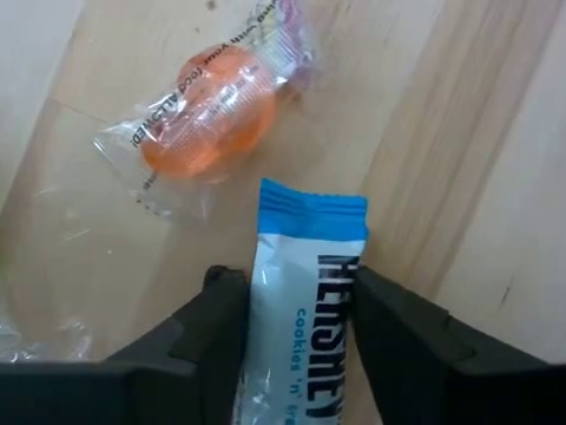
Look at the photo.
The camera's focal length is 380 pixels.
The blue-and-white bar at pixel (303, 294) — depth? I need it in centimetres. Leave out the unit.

9.1

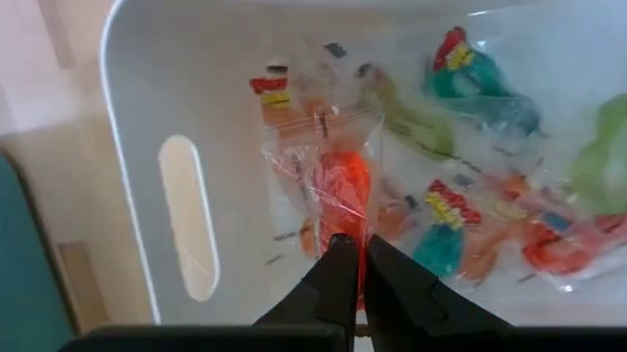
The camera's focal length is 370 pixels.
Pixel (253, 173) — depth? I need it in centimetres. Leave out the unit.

16.3

